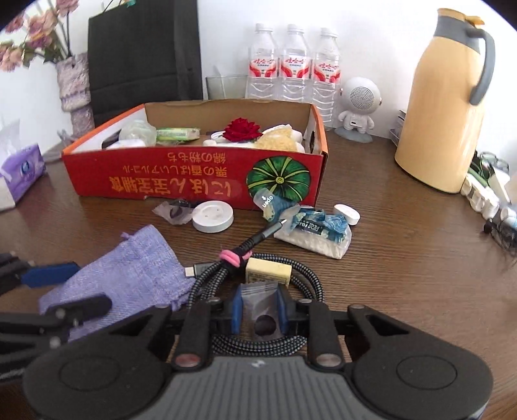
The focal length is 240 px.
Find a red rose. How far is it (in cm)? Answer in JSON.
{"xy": [241, 130], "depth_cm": 34.0}
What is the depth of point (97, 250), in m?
0.200
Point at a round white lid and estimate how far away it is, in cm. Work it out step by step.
Position in the image: (212, 216)
Edge pixels: (192, 217), (233, 215)
Span in the image = sqrt((233 - 192)^2 + (217 - 215)^2) = 41 px
True span: about 3.9 cm
Distance from the camera = focal length * true span / span in the image = 240 * 3.9 / 41 = 22.8 cm
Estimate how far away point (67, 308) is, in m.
0.108
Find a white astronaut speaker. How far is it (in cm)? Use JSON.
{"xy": [361, 99], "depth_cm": 37.8}
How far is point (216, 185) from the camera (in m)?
0.230
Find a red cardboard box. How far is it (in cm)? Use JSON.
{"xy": [193, 172], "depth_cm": 22.3}
